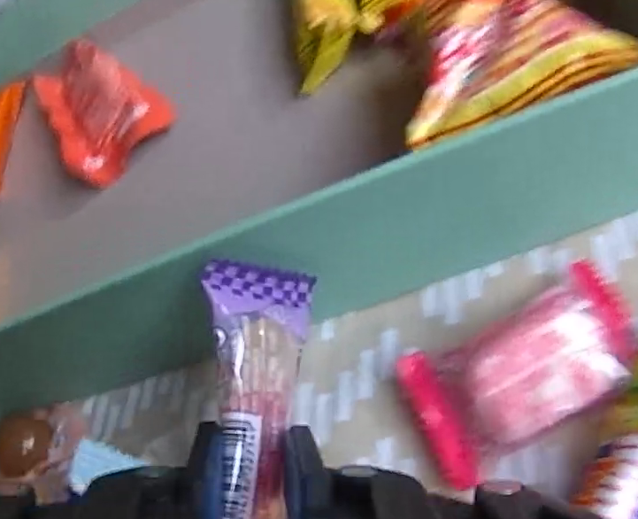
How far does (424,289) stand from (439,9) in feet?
0.297

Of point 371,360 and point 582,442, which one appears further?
point 371,360

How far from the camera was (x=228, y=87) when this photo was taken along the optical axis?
29.9cm

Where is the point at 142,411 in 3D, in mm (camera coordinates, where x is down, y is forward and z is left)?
(55, 229, 64)

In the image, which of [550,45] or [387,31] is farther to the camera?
[387,31]

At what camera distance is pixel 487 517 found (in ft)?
0.272

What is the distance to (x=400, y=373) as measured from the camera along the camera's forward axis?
0.190 m

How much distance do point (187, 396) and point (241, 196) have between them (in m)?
0.083

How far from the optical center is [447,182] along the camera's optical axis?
168 mm

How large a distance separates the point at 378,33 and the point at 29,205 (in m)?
0.197

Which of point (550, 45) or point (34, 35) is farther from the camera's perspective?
point (34, 35)

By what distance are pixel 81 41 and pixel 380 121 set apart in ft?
0.692

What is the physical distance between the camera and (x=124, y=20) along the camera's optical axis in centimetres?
36.7

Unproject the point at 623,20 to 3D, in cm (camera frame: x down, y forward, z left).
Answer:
(-8.0, 19.5, -10.4)

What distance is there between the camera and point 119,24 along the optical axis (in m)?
0.368

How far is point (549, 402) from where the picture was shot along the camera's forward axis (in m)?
0.164

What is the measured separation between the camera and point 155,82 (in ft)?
1.077
